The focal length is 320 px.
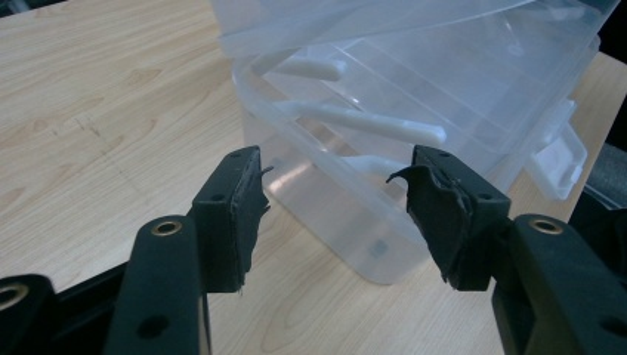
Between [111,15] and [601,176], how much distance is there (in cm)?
153.9

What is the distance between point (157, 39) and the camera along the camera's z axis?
383mm

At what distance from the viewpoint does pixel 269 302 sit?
22.9 cm

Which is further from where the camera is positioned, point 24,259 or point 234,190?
point 24,259

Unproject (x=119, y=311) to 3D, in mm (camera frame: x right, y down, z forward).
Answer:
(-32, 22, 53)

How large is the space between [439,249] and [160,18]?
0.452 meters

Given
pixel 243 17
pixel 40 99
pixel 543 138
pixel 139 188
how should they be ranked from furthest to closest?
pixel 40 99
pixel 139 188
pixel 543 138
pixel 243 17

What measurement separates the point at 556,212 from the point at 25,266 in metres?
0.448

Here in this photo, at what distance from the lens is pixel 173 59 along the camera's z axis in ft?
1.197

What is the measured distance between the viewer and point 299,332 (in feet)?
0.724

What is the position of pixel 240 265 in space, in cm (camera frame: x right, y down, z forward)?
(-1.9, 2.3, 8.5)

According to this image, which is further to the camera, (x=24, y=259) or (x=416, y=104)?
(x=416, y=104)

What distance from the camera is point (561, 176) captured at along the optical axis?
0.814 feet

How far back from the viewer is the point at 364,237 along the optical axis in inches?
8.55

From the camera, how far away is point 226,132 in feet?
1.029

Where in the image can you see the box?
(413, 95)

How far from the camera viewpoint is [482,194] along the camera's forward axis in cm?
8.1
